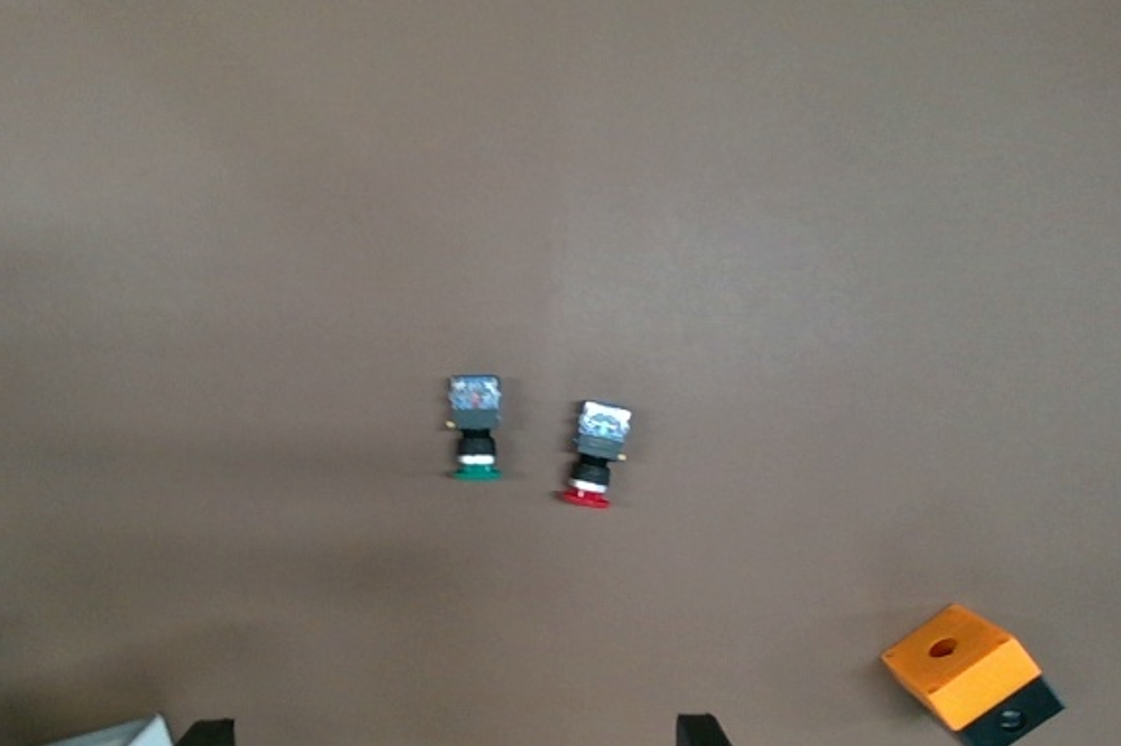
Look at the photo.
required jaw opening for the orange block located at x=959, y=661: 7.6 cm
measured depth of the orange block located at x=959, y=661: 52.5 cm
